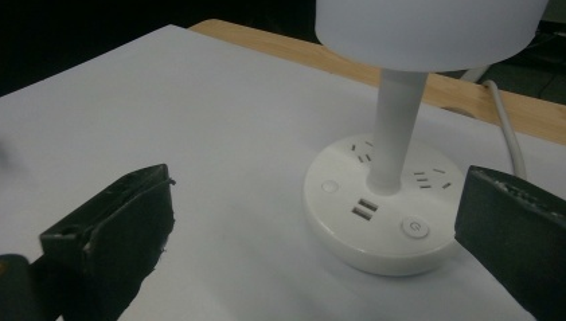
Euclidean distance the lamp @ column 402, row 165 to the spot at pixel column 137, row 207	165 mm.
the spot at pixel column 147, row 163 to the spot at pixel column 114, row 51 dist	341 mm.
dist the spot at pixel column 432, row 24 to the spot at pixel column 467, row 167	197 mm.
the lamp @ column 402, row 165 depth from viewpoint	190 mm.
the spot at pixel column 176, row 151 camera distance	311 mm.
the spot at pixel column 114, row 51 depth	525 mm.
